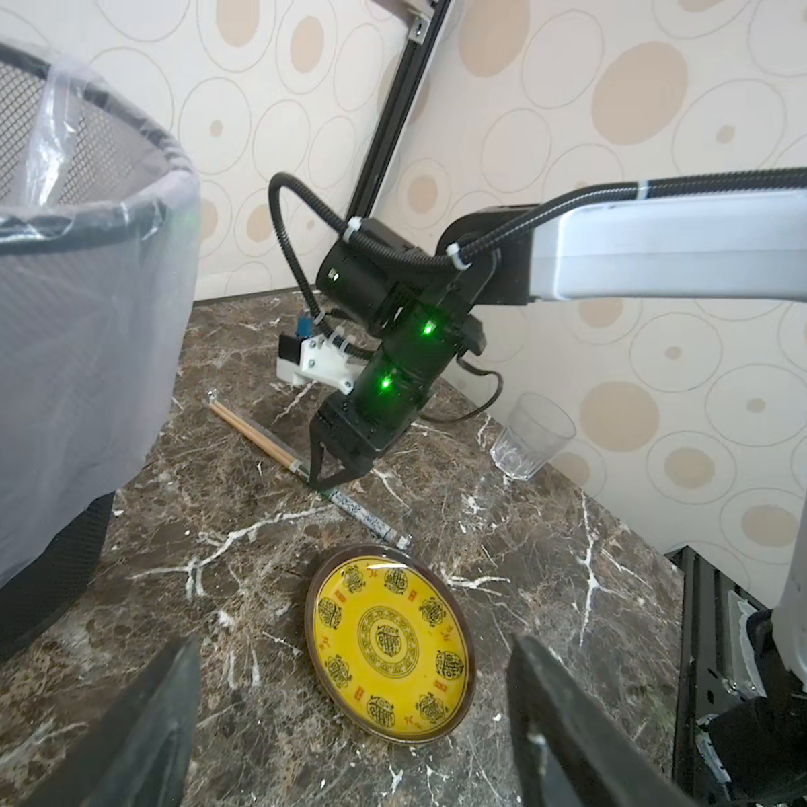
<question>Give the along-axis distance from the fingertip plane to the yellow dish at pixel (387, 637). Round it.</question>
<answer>19 cm</answer>
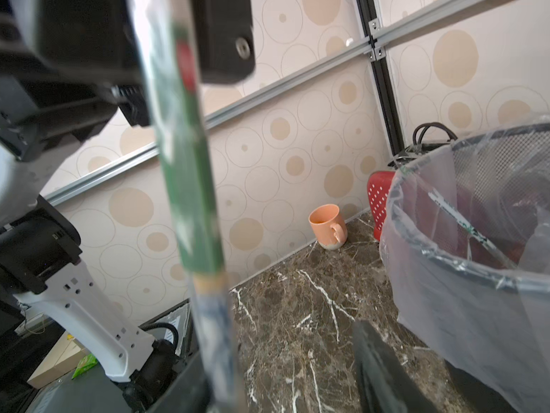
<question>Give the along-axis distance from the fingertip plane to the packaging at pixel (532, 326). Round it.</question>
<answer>4 cm</answer>
